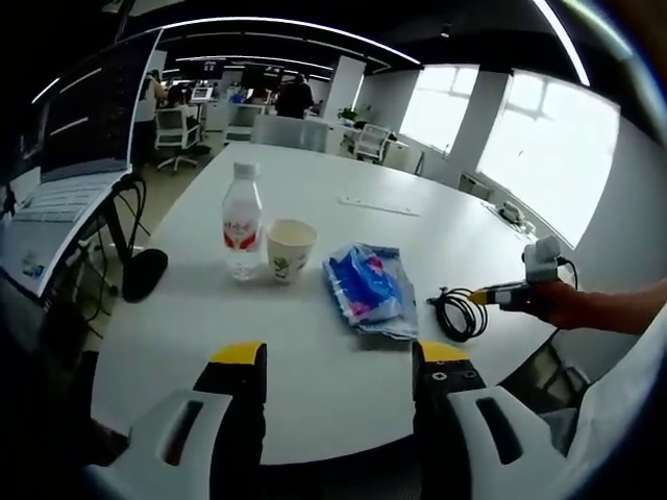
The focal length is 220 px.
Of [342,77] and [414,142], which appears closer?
[414,142]

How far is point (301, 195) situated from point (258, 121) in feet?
2.466

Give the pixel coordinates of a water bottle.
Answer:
[241, 222]

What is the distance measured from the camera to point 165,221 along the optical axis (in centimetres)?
35.3

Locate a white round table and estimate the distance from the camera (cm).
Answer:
(344, 343), 27.6 cm

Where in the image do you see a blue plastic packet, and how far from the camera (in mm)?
[370, 289], 318 mm

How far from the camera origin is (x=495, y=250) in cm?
72.3

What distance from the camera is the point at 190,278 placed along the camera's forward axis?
27.8 centimetres

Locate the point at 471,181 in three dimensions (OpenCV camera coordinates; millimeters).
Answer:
(1525, -774, 2143)

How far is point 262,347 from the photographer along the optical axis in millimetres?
100

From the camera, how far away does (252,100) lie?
213.3 centimetres

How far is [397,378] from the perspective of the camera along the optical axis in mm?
246

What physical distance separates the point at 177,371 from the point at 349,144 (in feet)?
13.011

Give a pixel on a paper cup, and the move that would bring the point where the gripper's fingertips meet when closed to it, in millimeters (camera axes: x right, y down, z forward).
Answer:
[290,250], offset (-63, -48, 163)

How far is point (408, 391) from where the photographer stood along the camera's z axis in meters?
0.233

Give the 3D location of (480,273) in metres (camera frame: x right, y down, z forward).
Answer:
(0.403, 0.071, 0.535)

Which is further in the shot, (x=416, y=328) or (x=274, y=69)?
(x=274, y=69)

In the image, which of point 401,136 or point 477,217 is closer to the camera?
point 477,217

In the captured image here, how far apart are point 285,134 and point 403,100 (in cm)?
444.5

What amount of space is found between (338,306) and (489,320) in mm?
339

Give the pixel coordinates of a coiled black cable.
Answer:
(460, 313)

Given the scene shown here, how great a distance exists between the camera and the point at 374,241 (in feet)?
1.665
